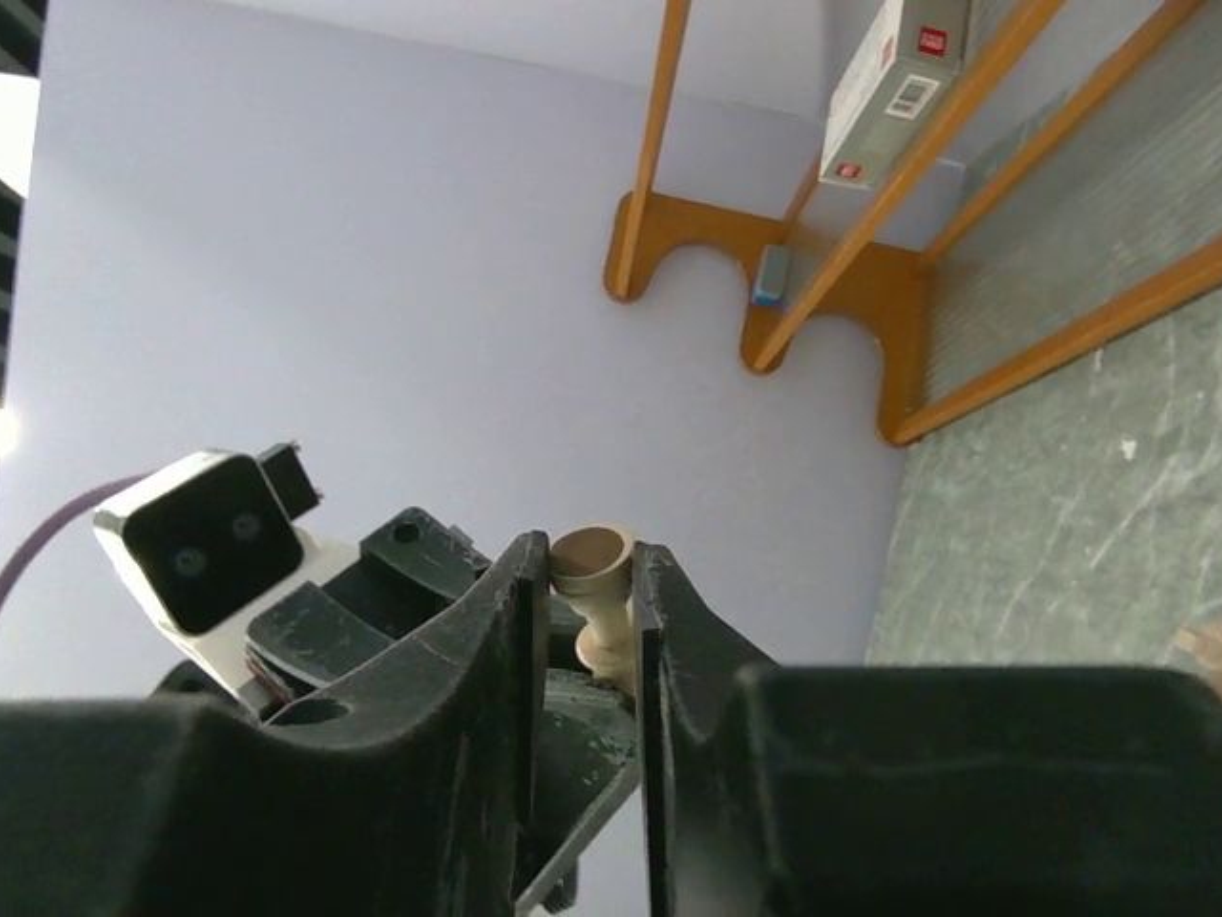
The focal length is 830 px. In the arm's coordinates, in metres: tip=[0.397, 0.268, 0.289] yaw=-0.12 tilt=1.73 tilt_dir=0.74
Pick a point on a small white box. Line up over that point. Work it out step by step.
Small white box: at (904, 67)
Going straight down, the gripper lands at: (597, 558)
Error right in the picture ≈ 0.189 m
Error up in the picture ≈ 0.257 m
Picture right, in the arm's axes = (cos(yaw), sin(yaw)) = (cos(-0.12), sin(-0.12)) = (0.993, -0.120)
Picture up, in the arm's axes = (-sin(yaw), cos(yaw)) = (0.120, 0.993)
Move = error right · picture right + error up · picture up = 0.189 · (0.993, -0.120) + 0.257 · (0.120, 0.993) = (0.219, 0.233) m
Target = tip + move = (0.397, 0.268) + (0.219, 0.233) = (0.616, 0.501) m
Length of the move = √(0.219² + 0.233²) = 0.320 m
Lined up before the move (within 0.02 m)? 0.320 ≥ 0.02, so no
